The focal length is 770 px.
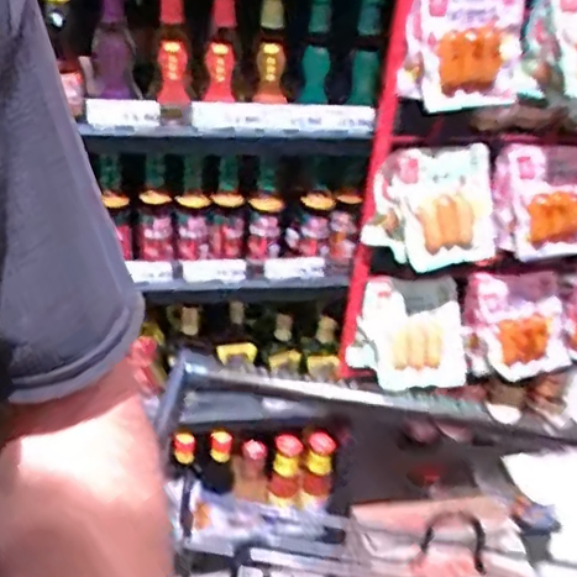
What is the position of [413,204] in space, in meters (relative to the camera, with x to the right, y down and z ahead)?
(0.153, -0.103, 0.941)

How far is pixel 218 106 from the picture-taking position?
1002 mm

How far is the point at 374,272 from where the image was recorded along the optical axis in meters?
1.046

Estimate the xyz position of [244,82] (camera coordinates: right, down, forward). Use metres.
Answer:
(-0.057, -0.266, 0.986)

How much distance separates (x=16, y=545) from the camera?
14.41 inches

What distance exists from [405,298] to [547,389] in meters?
0.373

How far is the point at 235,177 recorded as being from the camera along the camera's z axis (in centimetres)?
109.7

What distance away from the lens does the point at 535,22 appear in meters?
0.802

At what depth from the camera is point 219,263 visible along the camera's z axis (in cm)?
115.8

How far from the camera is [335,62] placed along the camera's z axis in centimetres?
98.4

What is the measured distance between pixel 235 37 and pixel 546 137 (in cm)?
40.0

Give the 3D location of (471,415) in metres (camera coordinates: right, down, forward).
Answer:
(0.150, 0.104, 0.627)

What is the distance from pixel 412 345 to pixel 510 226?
8.37 inches

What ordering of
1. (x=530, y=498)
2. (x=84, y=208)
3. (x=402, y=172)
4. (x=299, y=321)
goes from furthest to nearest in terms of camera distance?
1. (x=530, y=498)
2. (x=299, y=321)
3. (x=402, y=172)
4. (x=84, y=208)

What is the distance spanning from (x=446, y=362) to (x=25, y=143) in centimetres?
85.0

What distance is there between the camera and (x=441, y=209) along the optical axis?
939 mm

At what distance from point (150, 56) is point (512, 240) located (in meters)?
0.528

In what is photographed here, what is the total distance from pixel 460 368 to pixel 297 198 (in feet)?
1.136

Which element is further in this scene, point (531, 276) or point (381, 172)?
point (531, 276)

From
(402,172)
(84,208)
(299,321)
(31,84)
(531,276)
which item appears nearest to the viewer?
(31,84)

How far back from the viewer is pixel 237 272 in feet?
3.843

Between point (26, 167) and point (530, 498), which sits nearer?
point (26, 167)

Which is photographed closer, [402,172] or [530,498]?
[402,172]
